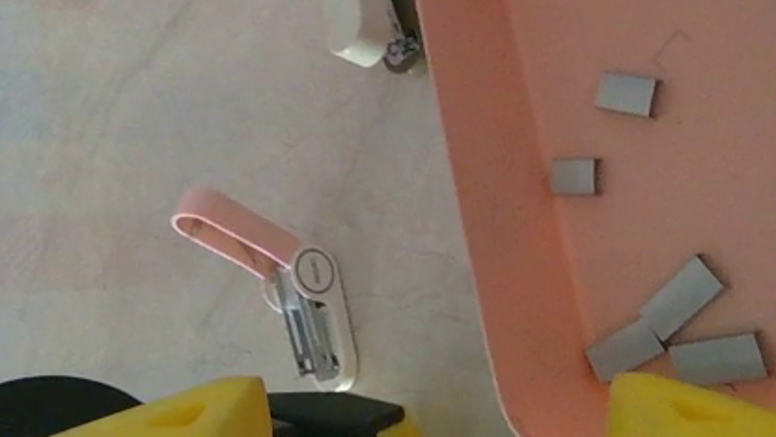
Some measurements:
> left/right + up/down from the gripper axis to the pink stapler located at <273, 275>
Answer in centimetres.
left 7.2 centimetres, then down 13.7 centimetres
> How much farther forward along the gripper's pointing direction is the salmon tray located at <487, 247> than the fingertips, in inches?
5.0 inches
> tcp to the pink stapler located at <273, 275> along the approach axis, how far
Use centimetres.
21.0 centimetres
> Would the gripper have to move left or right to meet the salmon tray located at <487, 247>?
right
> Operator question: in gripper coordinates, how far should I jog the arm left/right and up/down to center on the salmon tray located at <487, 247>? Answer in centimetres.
right 1.9 centimetres, then down 6.3 centimetres
